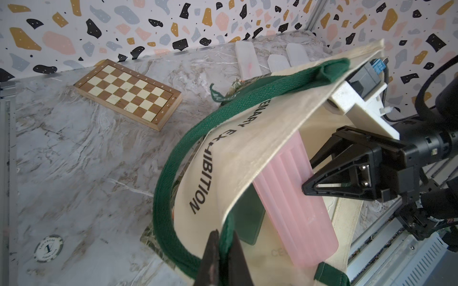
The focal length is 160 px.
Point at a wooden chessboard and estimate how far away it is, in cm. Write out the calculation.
Position in the image: (131, 93)
Edge pixels: (88, 73), (172, 112)
Size in the image = sqrt((172 - 88)^2 + (112 - 73)^2) = 93 px
Actual size ≈ 24.1 cm
Distance = focal length * actual size / size in the image = 160 * 24.1 / 93 = 41.5 cm
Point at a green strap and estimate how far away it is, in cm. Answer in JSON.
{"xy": [277, 88], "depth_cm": 14.4}
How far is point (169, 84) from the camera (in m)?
0.493
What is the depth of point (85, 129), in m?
0.387
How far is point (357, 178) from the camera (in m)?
0.191
